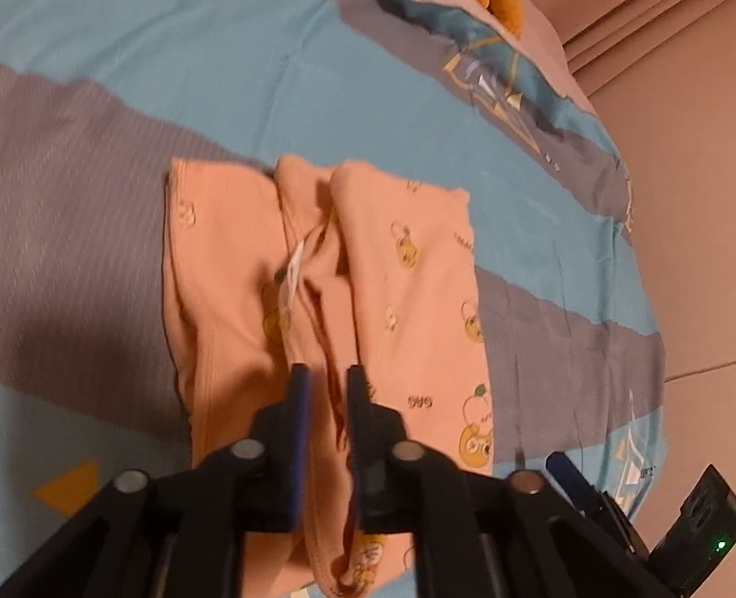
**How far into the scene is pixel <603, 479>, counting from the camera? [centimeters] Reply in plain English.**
From the lens, pixel <603, 479> is about 36.6 cm away.

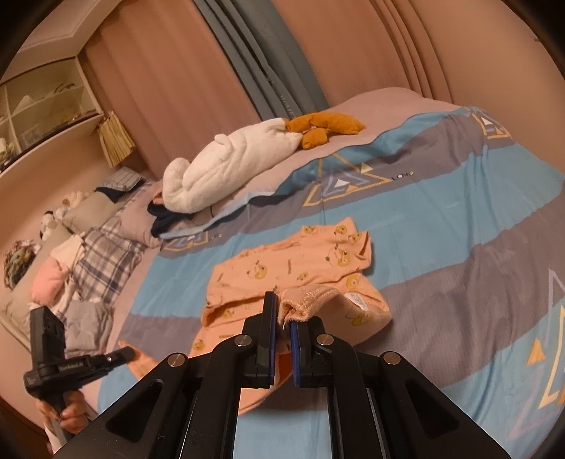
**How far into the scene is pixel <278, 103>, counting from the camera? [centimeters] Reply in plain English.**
From the lens, pixel <278, 103> is about 113.7 cm away.

